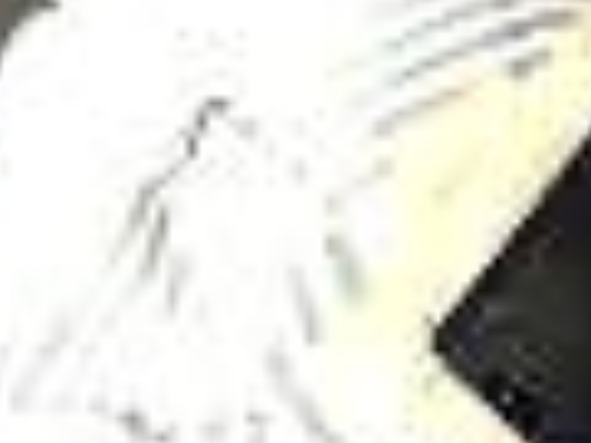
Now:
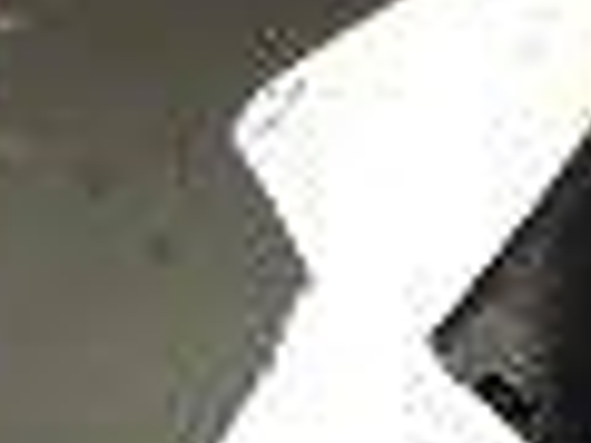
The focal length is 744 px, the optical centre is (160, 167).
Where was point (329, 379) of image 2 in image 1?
[45, 119]
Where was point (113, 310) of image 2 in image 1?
out of view
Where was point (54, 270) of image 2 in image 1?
out of view
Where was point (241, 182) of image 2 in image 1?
out of view
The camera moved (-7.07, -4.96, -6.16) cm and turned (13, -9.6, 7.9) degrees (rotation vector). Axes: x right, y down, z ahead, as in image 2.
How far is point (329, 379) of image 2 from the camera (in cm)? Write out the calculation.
Same point in image 1: (45, 119)
Lens distortion: too large to triangulate
Estimated depth ~ 32.3 cm
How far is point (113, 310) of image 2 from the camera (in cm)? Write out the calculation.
Same point in image 1: out of view, so can't triangulate
Estimated depth ~ 42.3 cm
